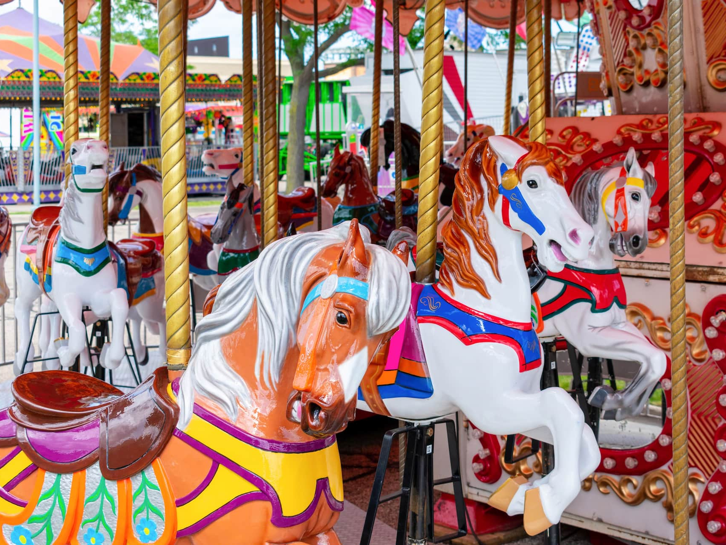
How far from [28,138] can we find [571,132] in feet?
59.9

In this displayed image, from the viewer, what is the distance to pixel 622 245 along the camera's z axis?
2681mm

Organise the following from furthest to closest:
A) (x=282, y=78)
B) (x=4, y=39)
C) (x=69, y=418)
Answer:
1. (x=282, y=78)
2. (x=4, y=39)
3. (x=69, y=418)

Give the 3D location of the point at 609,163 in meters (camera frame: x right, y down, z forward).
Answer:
(1.00, -0.44, 3.25)

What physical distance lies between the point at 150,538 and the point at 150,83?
17.1 metres

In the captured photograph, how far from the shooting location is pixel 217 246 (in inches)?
206

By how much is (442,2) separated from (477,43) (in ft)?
45.1

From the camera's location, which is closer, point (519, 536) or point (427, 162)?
point (427, 162)

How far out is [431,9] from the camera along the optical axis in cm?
215

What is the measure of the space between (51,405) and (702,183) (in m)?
2.46

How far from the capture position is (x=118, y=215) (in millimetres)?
4597

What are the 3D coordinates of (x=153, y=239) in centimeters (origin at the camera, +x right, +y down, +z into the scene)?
(-120, -19, 459)

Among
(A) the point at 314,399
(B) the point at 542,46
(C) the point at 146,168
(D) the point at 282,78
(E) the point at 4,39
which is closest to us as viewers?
(A) the point at 314,399

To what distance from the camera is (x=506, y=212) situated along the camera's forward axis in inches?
81.8

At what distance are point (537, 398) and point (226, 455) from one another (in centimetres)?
81

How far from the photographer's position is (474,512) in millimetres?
3514

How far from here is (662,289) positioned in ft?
10.1

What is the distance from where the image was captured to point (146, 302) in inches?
170

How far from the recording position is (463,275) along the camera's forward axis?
212cm

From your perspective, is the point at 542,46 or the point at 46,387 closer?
the point at 46,387

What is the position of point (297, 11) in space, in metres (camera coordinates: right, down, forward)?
(-0.56, -2.20, 6.79)

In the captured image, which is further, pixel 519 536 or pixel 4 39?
pixel 4 39

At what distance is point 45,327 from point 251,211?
1.31 meters
